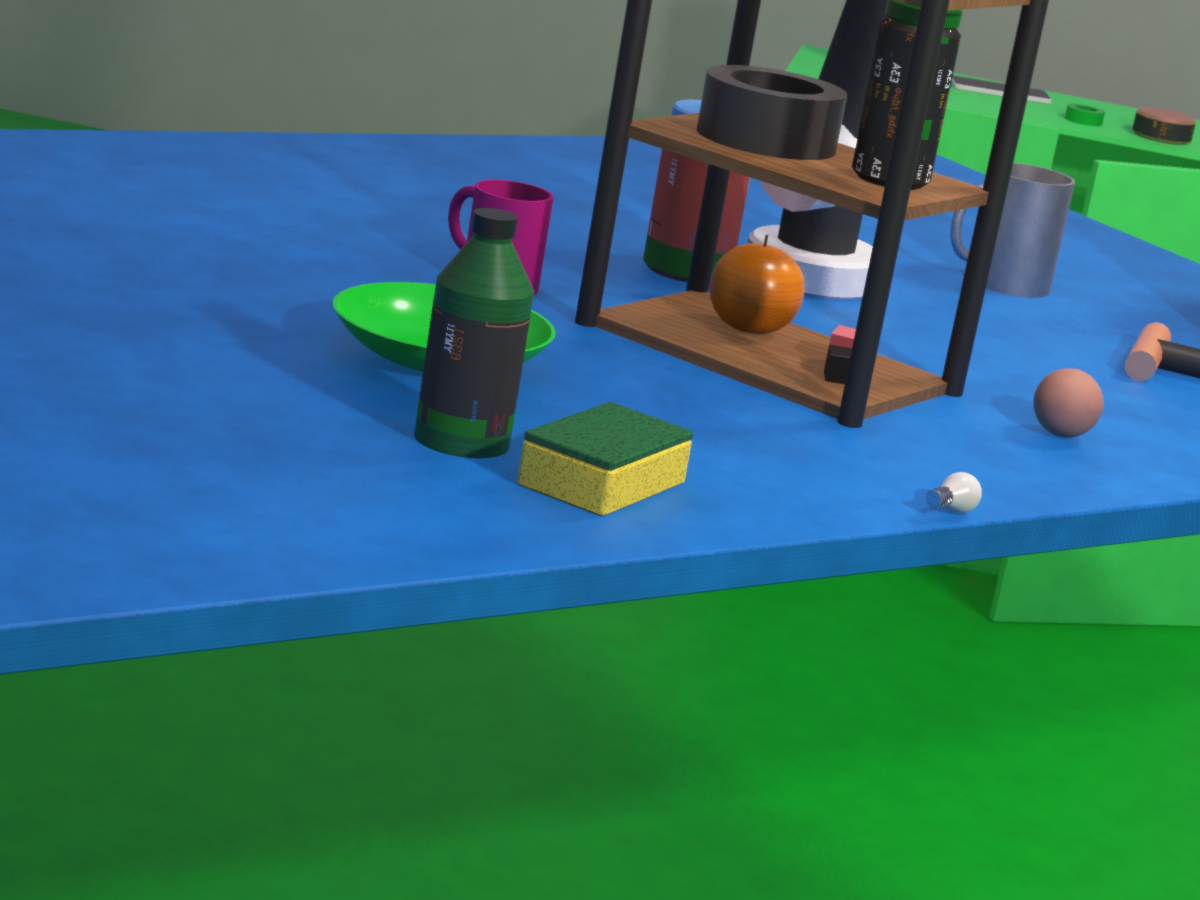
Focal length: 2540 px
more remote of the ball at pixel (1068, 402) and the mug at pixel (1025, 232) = mug
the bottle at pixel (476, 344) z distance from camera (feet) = 5.6
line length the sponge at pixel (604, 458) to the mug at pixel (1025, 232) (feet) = 2.8
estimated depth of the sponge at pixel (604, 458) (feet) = 5.4
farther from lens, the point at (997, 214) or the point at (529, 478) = point at (997, 214)
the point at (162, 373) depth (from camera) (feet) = 5.9
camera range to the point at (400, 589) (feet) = 4.9
